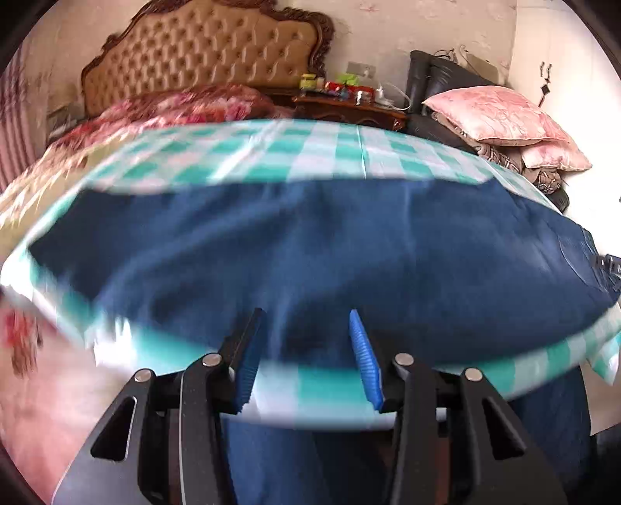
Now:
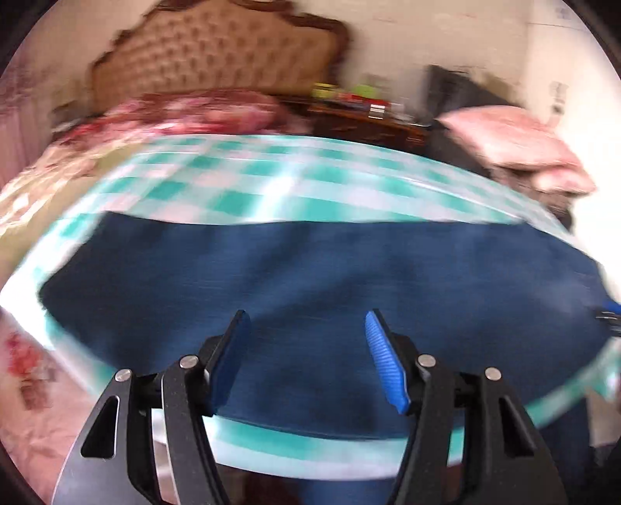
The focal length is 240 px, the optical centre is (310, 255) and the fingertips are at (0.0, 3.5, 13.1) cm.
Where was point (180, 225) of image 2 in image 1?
[149, 195]
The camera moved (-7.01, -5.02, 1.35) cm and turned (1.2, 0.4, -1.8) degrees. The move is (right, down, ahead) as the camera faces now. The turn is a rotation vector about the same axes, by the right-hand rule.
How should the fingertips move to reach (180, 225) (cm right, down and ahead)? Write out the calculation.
In image 1: (149, 195)
Lens distortion: too large to triangulate
Depth ≈ 24.1 cm
Right of the camera ≈ -14.6 cm
Down from the camera ≈ -3.4 cm
From the fingertips = (right, down, depth) − fingertips = (-14.6, -3.4, 24.1) − (0.0, 3.5, 13.1) = (-14.6, -6.9, 11.0) cm
If I closed now, would that point be between the fingertips? no
